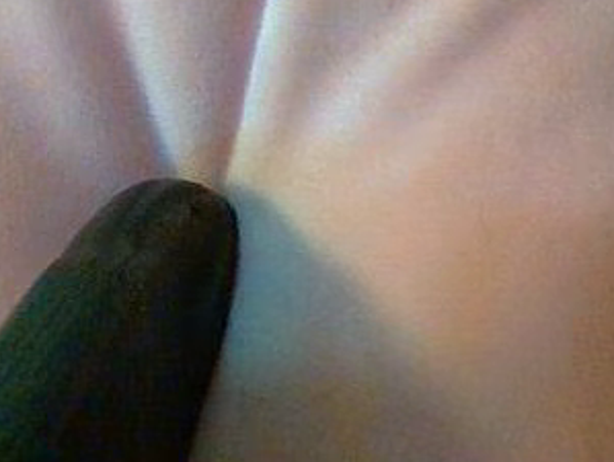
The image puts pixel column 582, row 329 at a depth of 0.080 m.
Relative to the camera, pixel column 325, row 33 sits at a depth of 0.093 m.
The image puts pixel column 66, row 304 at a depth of 0.074 m.
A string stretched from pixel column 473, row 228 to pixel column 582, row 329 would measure 0.015 m.
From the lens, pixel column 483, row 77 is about 0.088 m away.
